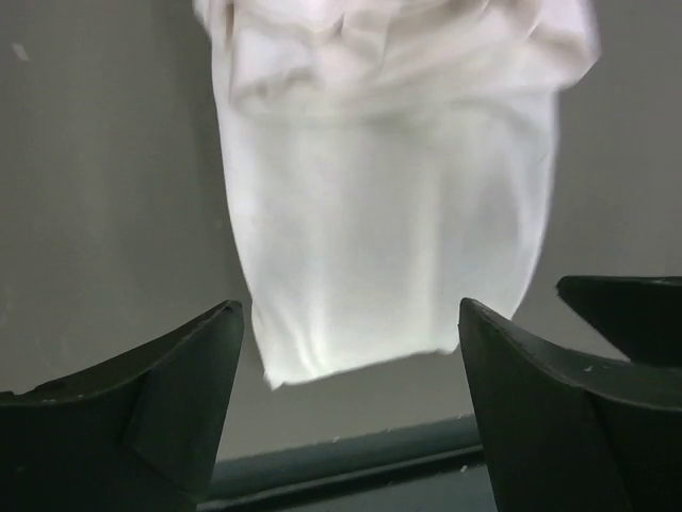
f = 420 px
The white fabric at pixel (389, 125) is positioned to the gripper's right.
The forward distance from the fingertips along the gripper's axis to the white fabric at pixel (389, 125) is 12.2 centimetres.
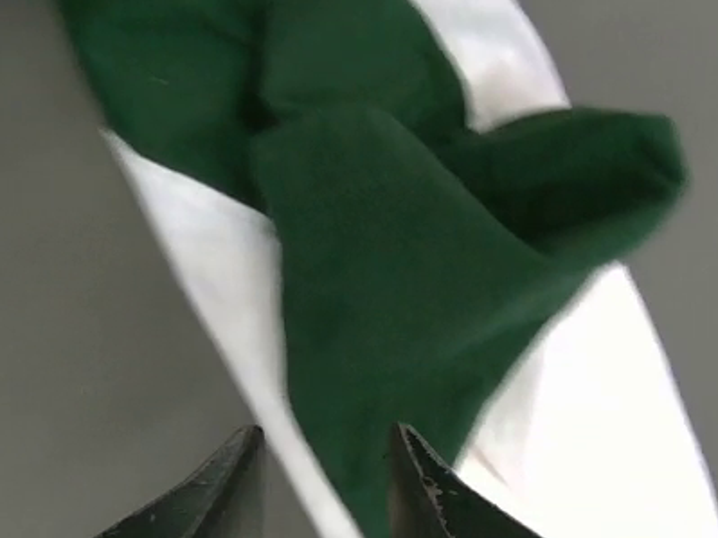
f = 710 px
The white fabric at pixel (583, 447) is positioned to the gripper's right.
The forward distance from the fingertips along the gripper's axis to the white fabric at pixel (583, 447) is 6.0 centimetres.
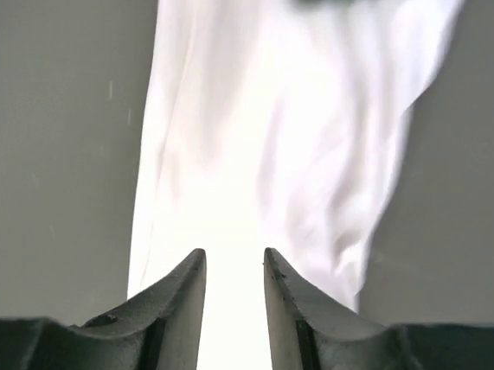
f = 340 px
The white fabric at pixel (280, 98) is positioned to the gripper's right.
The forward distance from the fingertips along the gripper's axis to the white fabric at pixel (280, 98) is 8.6 centimetres.
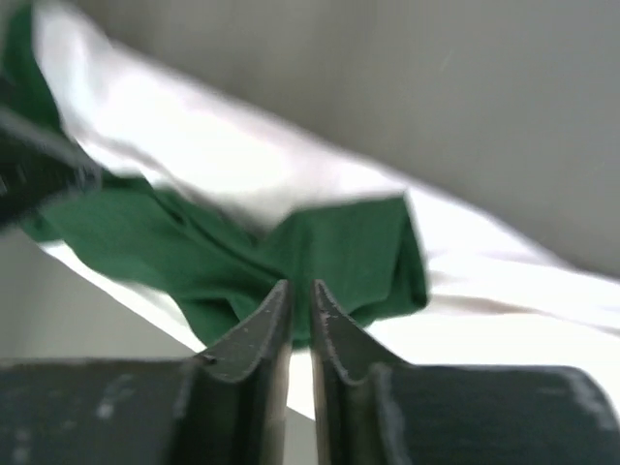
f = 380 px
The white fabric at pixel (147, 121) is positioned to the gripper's left.
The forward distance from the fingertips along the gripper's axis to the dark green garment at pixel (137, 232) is 7.7 centimetres.
